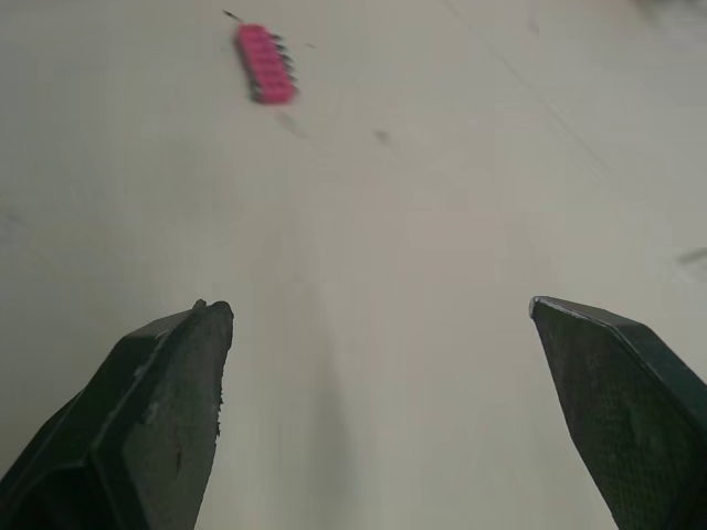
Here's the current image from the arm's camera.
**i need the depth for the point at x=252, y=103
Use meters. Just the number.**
0.217

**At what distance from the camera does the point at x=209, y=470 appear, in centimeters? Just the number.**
8.1

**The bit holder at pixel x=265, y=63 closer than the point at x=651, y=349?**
No.

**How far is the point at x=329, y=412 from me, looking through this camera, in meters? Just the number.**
0.162

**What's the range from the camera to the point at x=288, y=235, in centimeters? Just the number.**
19.0

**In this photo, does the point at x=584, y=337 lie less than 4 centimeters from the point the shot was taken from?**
No.

